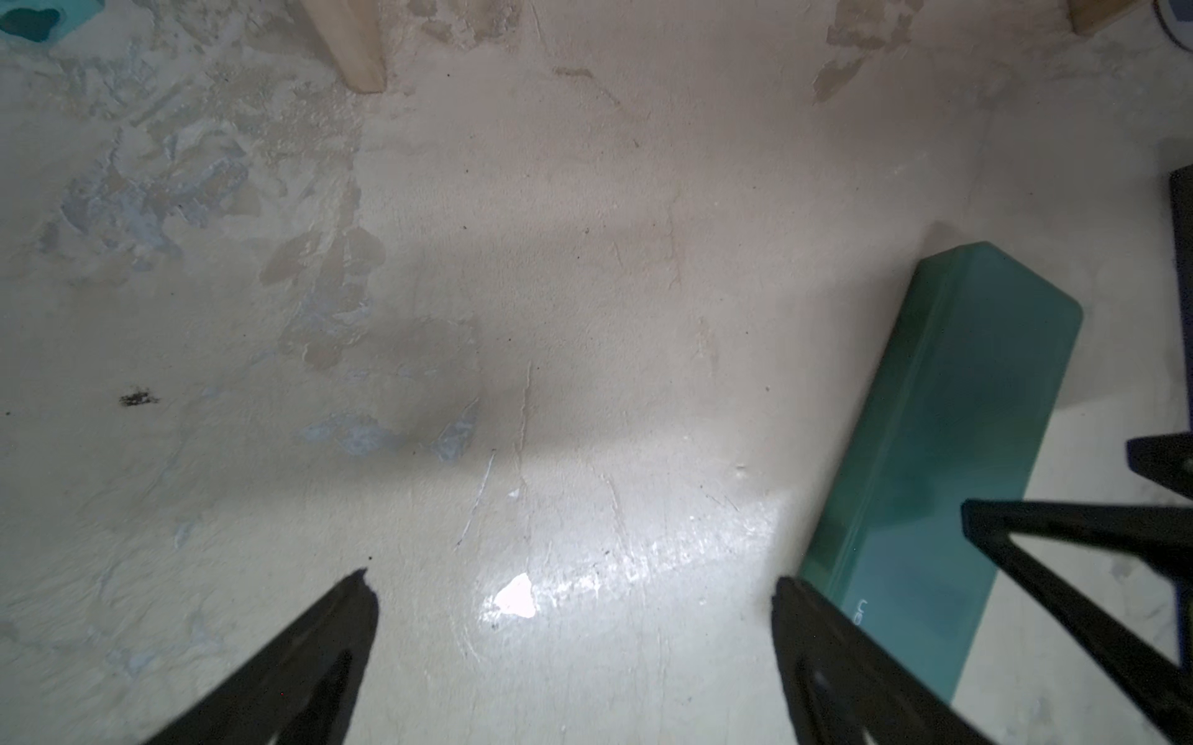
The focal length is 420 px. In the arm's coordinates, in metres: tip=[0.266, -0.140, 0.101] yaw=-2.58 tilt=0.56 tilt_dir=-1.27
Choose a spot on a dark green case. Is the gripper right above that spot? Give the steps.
Dark green case: pixel (979, 347)
Going straight down, the gripper lands at: (545, 501)
Error right in the image: about 0.197 m
Error up in the image: about 0.063 m
Image right, in the arm's axes = (cos(yaw), sin(yaw)) = (cos(-2.58), sin(-2.58)) = (-0.846, -0.533)
Image up, in the arm's axes = (-sin(yaw), cos(yaw)) = (0.533, -0.846)
Move = error right * image right + error up * image up = 0.197 * (-0.846, -0.533) + 0.063 * (0.533, -0.846) = (-0.133, -0.158) m
New position = tip + move = (0.266, -0.140) + (-0.133, -0.158) = (0.133, -0.298) m
Length of the move = sqrt((-0.133)^2 + (-0.158)^2) = 0.207 m
Lined up (within 0.02 m)? 0.207 >= 0.02, so no
